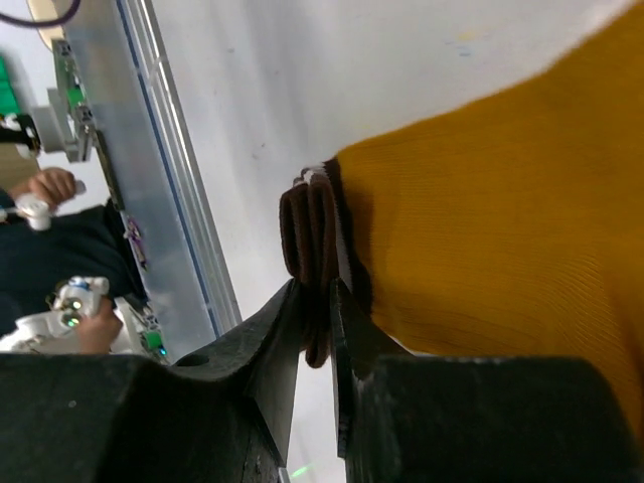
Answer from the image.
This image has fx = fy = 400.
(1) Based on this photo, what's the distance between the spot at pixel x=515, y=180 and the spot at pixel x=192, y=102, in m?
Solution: approximately 0.260 m
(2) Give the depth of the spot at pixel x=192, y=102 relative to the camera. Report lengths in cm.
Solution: approximately 29.3 cm
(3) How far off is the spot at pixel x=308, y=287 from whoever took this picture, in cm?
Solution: approximately 13.9 cm
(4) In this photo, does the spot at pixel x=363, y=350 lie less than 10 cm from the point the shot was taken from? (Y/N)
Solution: Y
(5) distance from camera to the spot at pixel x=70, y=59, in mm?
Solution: approximately 784 mm
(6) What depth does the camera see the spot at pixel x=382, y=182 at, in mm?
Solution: approximately 134 mm
